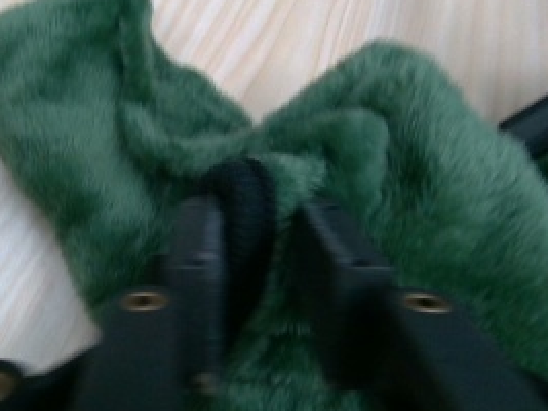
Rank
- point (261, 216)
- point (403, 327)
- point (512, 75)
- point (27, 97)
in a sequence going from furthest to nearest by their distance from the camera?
point (512, 75), point (27, 97), point (261, 216), point (403, 327)

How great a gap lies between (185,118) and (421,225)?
0.335ft

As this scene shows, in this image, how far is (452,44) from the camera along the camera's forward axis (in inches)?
10.49

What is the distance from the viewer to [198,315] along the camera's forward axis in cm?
7.4

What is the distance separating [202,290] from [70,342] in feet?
0.26

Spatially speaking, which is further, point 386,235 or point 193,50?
point 193,50

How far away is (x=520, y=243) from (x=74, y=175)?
0.409 feet

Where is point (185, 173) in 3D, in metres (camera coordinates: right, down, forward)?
(-0.030, -0.011, 0.147)

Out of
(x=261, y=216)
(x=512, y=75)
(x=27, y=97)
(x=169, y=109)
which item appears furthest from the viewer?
(x=512, y=75)

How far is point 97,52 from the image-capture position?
170 mm

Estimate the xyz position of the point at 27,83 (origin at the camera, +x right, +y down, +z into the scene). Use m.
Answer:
(-0.089, -0.044, 0.151)

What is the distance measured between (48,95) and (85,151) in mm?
31

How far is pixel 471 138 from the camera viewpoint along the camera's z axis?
0.12m

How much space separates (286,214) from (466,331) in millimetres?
49

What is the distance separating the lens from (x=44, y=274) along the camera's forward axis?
137 mm

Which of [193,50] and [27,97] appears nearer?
[27,97]

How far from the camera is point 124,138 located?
16.0 cm

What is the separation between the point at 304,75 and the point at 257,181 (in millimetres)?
129

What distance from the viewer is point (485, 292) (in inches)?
4.47

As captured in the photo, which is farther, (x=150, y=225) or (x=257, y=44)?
(x=257, y=44)

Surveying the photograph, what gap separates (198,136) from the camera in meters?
0.18

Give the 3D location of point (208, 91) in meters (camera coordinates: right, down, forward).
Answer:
(-0.028, -0.048, 0.185)

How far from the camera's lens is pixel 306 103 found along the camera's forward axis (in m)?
0.13
